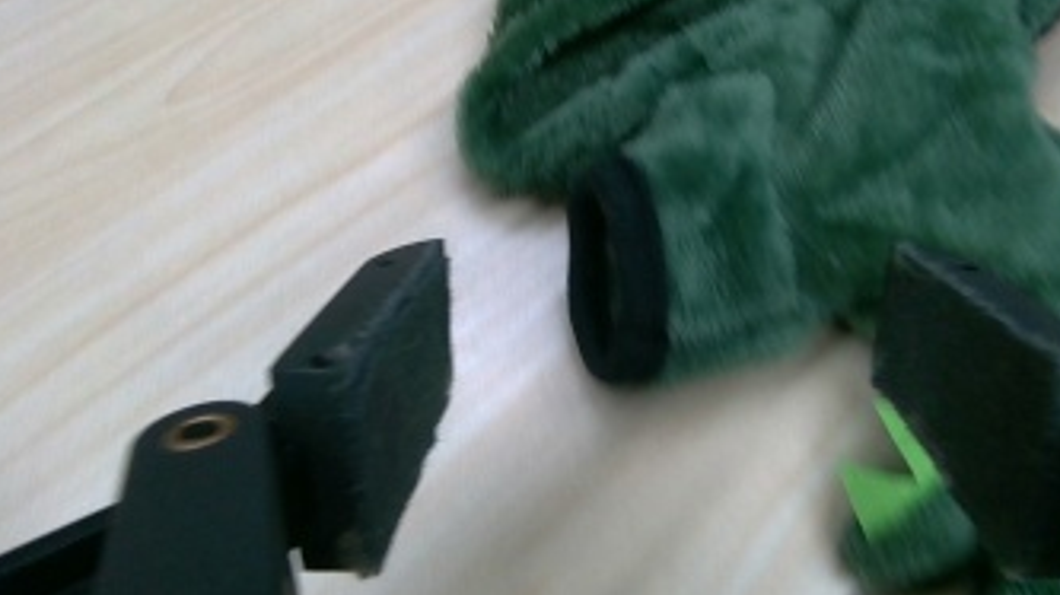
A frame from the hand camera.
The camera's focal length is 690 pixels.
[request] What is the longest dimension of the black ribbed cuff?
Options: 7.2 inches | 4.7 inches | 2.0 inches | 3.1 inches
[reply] 2.0 inches
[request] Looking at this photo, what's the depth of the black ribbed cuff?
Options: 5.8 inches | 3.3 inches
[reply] 5.8 inches
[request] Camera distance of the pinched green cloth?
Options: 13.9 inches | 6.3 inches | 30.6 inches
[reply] 6.3 inches
